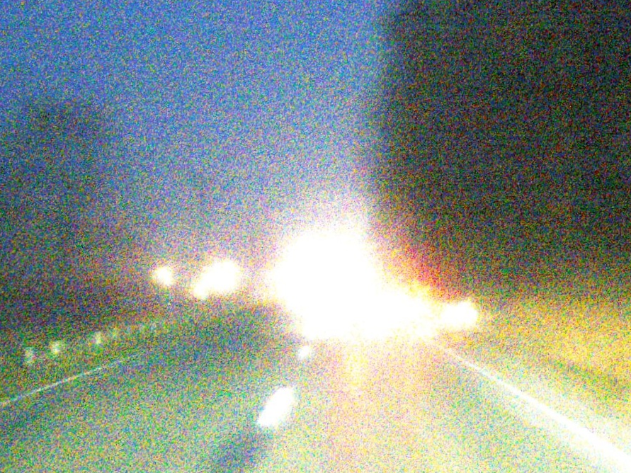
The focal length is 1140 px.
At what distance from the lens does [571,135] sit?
35975 mm

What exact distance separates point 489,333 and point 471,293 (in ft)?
4.48

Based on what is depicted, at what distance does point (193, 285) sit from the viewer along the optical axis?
208 feet

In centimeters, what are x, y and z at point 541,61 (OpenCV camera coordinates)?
(569, -419, 2864)

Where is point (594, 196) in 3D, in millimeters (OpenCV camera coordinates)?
(7825, -1079, 31687)

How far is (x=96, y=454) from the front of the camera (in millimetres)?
11087

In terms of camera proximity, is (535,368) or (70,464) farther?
(535,368)

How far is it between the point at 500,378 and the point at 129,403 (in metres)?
6.74

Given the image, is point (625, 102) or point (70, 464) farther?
point (625, 102)

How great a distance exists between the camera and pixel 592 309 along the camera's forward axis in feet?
92.9

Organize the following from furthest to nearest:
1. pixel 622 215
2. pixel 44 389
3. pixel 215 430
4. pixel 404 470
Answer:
pixel 622 215 > pixel 44 389 > pixel 215 430 > pixel 404 470

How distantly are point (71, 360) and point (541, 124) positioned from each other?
1864 cm

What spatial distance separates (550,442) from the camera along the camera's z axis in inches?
475

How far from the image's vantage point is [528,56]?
2662 cm

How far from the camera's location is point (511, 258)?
4963cm

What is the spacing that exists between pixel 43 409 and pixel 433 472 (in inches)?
260

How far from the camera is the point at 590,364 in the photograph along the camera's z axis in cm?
2035

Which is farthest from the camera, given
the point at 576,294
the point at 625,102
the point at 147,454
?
the point at 576,294

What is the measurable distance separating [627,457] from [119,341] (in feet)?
64.1

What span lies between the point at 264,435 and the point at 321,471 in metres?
3.68

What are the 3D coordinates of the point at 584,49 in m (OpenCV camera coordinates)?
(7.09, -4.70, 29.88)

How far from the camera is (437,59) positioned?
37.3m

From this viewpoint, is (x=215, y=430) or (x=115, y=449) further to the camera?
(x=215, y=430)
